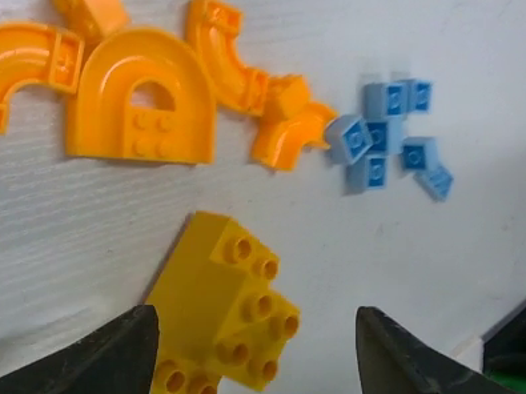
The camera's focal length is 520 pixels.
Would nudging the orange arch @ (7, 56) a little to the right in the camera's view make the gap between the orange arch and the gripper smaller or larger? smaller
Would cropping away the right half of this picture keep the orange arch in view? yes
